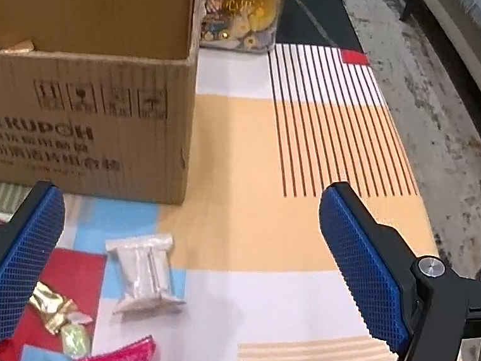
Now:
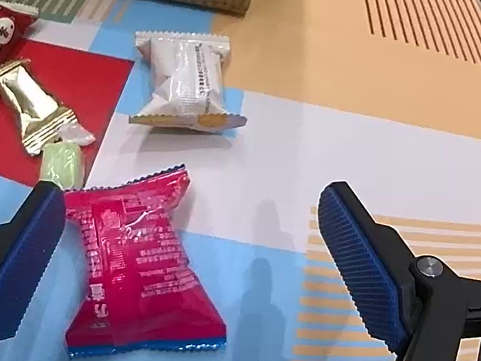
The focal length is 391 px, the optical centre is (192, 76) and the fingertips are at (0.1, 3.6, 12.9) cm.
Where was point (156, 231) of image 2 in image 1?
out of view
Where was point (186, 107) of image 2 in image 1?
[146, 301]
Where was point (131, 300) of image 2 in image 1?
out of view
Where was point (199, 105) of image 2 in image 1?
[155, 299]
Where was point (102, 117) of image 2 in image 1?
[93, 301]
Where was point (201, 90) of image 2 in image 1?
[155, 290]
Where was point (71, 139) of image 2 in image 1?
[76, 321]
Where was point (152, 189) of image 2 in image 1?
[134, 354]
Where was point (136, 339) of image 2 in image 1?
out of view
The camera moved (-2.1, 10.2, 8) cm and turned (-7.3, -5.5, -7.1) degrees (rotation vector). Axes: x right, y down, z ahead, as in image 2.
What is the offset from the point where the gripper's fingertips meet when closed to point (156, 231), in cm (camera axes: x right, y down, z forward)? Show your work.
In image 1: out of view, so can't triangulate
Estimated depth ≈ 12.4 cm
Right of the camera ≈ -1.2 cm
Down from the camera ≈ 5.2 cm
Offset = (right, down, depth) − fingertips = (-1.2, 5.2, 12.4) − (0.1, 3.6, 12.9) = (-1.3, 1.6, -0.5) cm
Would the fingertips close on that exact spot? maybe
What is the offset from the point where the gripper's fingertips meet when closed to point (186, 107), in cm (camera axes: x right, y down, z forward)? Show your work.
In image 1: (146, 301)
Lens distortion: too large to triangulate
Estimated depth ≈ 16.6 cm
Right of the camera = (x − centre x) × depth ÷ focal length = (186 − 192) × 16.6 ÷ 391 = -0.3 cm
Down from the camera = (y − centre y) × depth ÷ focal length = (107 − 76) × 16.6 ÷ 391 = 1.3 cm
Offset = (right, down, depth) − fingertips = (-0.3, 1.3, 16.6) − (0.1, 3.6, 12.9) = (-0.4, -2.3, 3.7) cm
Would the fingertips close on that exact spot? no
